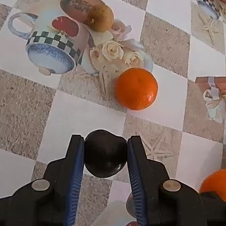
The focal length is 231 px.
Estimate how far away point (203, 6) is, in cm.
30.1
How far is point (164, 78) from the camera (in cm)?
23.5
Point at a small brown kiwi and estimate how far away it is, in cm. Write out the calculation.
Location: (97, 18)
Endpoints: (88, 11), (112, 25)
Apparent size = √((112 − 88)² + (25 − 11)²) = 28 px
Actual size ≈ 2.6 cm
Depth = focal length × actual size / apparent size = 231 × 2.6 / 28 = 21.4 cm
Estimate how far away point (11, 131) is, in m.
0.167
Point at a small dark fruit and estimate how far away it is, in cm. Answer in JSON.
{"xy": [105, 153], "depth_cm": 11.5}
